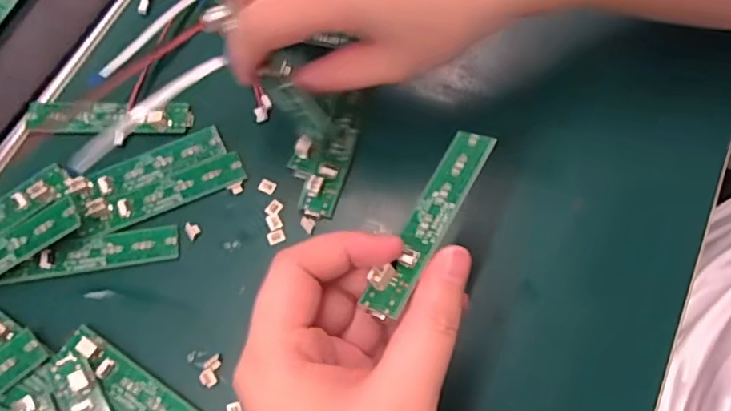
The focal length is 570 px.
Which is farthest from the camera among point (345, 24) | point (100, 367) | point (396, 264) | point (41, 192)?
point (41, 192)

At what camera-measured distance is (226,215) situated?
0.300 m

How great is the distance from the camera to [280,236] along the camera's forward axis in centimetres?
29.5

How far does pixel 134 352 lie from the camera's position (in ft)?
0.903

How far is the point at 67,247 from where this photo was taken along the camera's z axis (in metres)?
0.295

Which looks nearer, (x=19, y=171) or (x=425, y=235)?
(x=425, y=235)

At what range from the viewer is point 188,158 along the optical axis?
310mm

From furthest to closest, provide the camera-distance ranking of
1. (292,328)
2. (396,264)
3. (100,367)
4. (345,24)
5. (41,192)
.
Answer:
(41,192)
(100,367)
(345,24)
(396,264)
(292,328)

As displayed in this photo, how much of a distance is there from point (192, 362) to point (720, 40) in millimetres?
317

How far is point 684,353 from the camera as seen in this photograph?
0.994 ft

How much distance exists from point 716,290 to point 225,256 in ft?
0.925

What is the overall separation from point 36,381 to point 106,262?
0.195 feet

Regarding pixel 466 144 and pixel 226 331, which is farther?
pixel 226 331

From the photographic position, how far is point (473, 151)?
22.7cm

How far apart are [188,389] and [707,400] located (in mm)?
251

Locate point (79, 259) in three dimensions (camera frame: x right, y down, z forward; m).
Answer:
(-0.137, 0.027, 0.293)

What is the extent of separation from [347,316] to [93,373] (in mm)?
133

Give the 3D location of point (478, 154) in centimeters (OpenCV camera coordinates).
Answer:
(4.6, -2.0, 22.5)

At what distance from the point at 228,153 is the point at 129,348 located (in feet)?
0.352

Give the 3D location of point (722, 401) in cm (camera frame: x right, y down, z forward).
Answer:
(17.2, 9.4, 25.4)

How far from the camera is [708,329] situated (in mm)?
301

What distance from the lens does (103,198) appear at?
0.991ft
